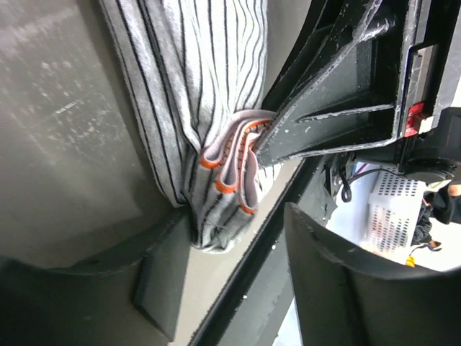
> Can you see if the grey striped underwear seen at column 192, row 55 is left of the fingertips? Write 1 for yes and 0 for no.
1
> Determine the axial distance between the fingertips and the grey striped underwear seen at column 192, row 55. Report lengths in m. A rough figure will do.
The grey striped underwear seen at column 192, row 55 is 0.02 meters ahead.
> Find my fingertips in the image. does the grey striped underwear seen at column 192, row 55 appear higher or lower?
In the image, the grey striped underwear seen at column 192, row 55 appears higher than the fingertips.
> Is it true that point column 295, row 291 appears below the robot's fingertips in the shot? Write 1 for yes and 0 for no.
1.
